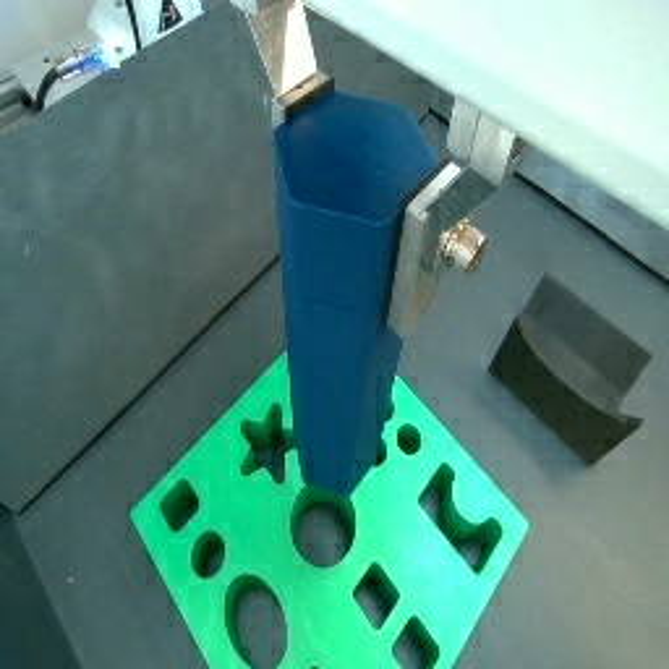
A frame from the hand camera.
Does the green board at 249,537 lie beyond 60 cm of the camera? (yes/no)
No.
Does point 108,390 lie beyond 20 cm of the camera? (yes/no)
Yes.
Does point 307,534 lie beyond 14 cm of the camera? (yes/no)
Yes.
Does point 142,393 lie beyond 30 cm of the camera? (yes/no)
Yes.
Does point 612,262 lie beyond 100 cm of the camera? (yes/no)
No.
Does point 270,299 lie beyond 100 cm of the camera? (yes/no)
No.
